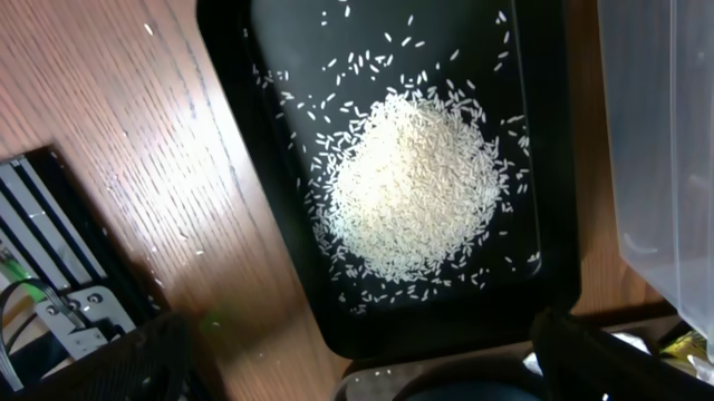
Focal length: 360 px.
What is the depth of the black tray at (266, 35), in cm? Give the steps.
True span ≈ 19.7 cm
Edge pixels: (261, 182), (571, 162)
Span in pixels = √((571 − 261)² + (182 − 162)²) = 311 px
Distance = focal length × true span ÷ span in pixels = 360 × 19.7 ÷ 311 = 22.8 cm
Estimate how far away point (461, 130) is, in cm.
24.7
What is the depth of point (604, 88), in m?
0.24
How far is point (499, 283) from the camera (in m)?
0.29
